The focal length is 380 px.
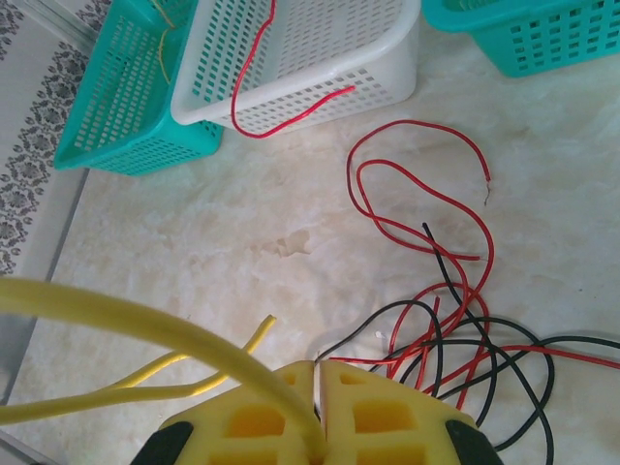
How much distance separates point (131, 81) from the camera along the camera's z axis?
2.053 ft

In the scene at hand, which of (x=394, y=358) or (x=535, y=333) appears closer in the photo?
(x=535, y=333)

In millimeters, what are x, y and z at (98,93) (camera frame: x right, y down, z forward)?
(-328, -222, 585)

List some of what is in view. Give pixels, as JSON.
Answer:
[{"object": "yellow cable", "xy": [146, 324]}]

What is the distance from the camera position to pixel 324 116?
38.8 cm

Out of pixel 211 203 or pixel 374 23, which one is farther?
pixel 211 203

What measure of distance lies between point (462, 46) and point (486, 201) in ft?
0.521

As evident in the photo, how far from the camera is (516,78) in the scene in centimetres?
31.1

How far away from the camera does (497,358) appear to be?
0.252 metres

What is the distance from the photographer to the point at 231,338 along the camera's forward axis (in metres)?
0.387

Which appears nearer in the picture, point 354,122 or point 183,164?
point 354,122

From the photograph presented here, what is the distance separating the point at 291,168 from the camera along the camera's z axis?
1.381ft

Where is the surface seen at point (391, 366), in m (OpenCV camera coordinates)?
(0.062, 0.098, 0.287)

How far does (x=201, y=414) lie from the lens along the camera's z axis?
0.066m

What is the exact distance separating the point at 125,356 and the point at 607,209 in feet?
1.671

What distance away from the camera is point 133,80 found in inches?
24.76

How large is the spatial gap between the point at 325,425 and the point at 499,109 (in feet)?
1.051

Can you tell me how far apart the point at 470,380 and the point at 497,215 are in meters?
0.120
